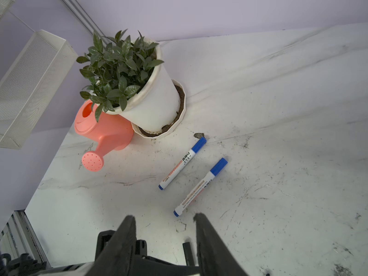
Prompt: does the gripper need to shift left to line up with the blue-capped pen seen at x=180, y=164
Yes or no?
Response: No.

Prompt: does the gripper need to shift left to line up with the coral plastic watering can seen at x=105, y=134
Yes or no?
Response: Yes.

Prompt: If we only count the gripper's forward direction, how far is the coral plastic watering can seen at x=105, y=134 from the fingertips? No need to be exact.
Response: 26 centimetres.

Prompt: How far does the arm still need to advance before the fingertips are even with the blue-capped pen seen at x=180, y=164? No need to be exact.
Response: 20 centimetres.

